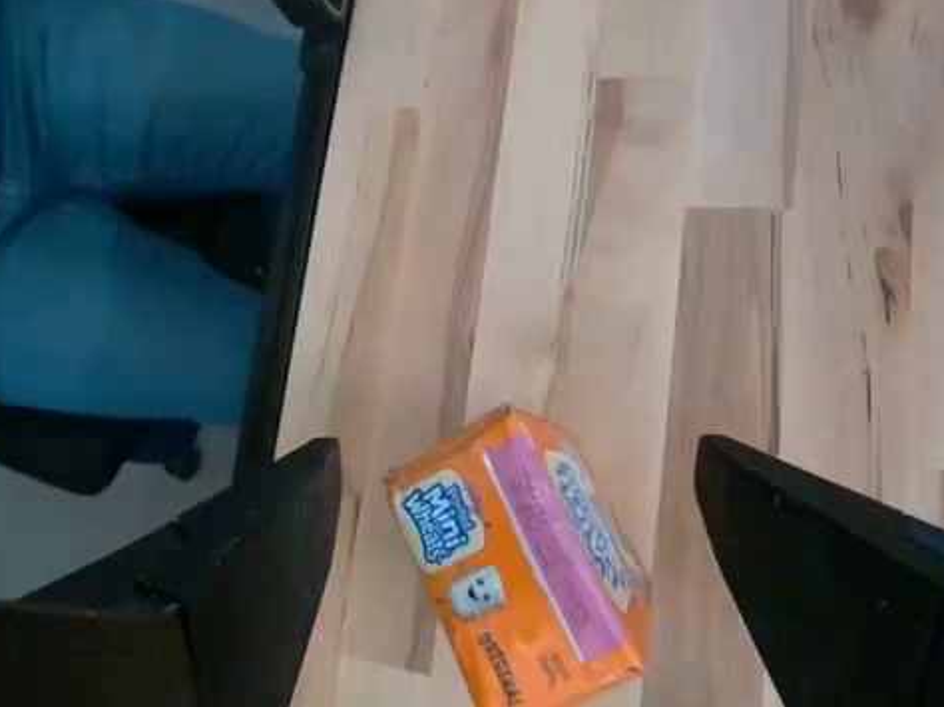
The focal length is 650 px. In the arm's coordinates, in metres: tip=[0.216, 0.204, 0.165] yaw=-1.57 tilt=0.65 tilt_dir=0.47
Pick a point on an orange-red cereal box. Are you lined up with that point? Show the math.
Orange-red cereal box: pixel (520, 548)
Spot straight below the gripper: (624, 479)
Gap right in the image ≈ -0.015 m
Gap up in the image ≈ -0.019 m
Image right, in the arm's axes = (cos(yaw), sin(yaw)) = (cos(-1.57), sin(-1.57)) = (0.001, -1.000)
Image up, in the arm's axes = (-sin(yaw), cos(yaw)) = (1.000, 0.001)
Move = gap right * image right + gap up * image up = -0.015 * (0.001, -1.000) + (-0.019) * (1.000, 0.001) = (-0.019, 0.015) m
New position = tip + move = (0.216, 0.204) + (-0.019, 0.015) = (0.197, 0.219) m
Distance to move = sqrt((-0.019)^2 + 0.015^2) = 0.024 m
Lined up (within 0.02 m)? 0.024 >= 0.02, so no
